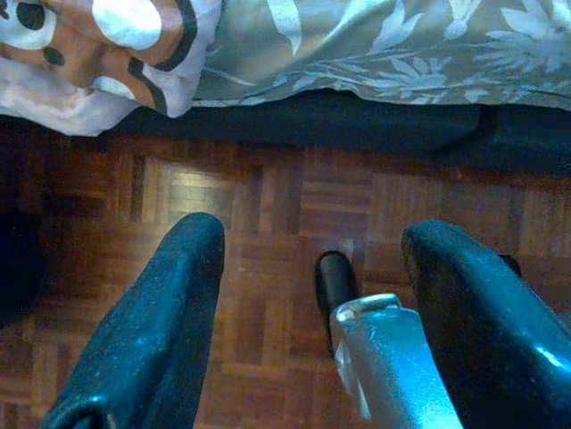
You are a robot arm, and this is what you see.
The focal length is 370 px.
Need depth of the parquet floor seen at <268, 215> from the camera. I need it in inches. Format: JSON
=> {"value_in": 26.5}
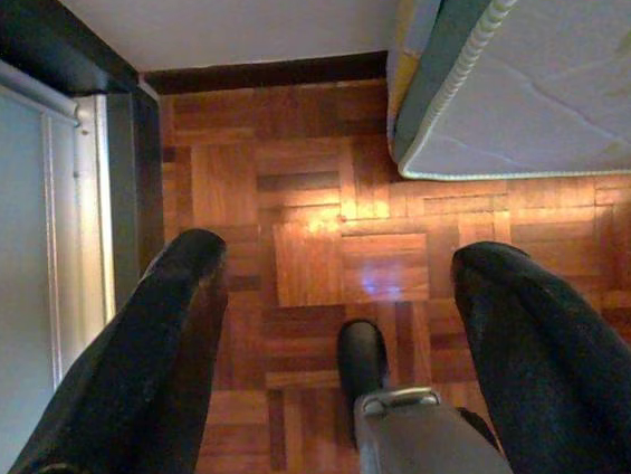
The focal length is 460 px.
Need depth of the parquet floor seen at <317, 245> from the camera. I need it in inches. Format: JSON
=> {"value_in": 26.6}
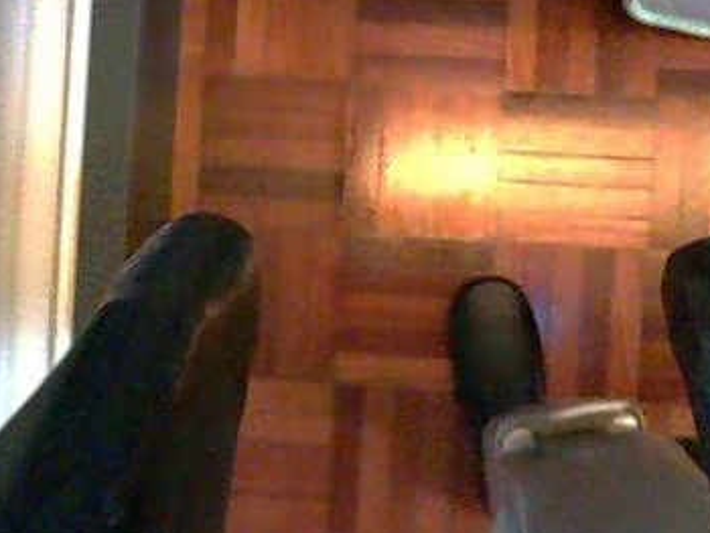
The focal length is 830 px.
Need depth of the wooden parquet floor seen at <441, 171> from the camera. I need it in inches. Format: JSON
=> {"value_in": 25.9}
